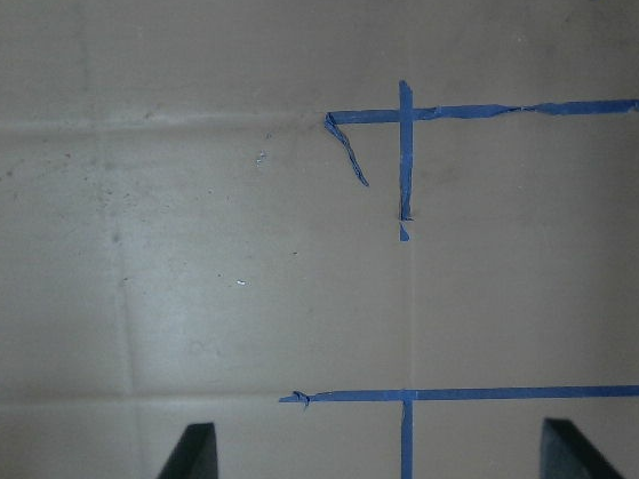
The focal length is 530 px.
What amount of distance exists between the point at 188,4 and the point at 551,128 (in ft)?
0.993

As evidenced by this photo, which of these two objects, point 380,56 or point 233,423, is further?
point 233,423

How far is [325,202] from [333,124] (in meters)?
0.064

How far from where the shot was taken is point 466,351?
45.7 cm

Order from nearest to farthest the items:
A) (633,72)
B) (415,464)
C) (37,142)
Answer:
(633,72) → (37,142) → (415,464)

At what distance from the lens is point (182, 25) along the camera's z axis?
421mm

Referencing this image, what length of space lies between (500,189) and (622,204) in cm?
10.1

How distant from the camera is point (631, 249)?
433 mm

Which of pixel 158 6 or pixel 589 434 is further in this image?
pixel 589 434

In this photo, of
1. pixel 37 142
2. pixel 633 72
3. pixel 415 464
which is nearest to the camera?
pixel 633 72

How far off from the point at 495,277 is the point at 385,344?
0.360ft

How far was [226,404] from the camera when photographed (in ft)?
1.575

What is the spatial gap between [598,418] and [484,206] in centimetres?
21.9

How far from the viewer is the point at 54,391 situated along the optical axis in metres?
0.488

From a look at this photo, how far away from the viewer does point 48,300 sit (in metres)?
0.471

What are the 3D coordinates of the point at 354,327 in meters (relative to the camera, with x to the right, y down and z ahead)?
(0.031, 0.076, 0.459)

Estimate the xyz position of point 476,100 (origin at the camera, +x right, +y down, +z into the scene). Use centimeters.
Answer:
(12.4, -11.1, 41.8)

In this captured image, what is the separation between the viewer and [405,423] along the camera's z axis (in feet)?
1.553

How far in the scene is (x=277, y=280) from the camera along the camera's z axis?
0.456 m

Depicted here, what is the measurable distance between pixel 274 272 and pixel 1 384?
0.273 meters

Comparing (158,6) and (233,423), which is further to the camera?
(233,423)

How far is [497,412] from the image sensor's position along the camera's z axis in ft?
1.527

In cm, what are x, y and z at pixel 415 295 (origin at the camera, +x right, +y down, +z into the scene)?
(8.2, 4.8, 45.1)
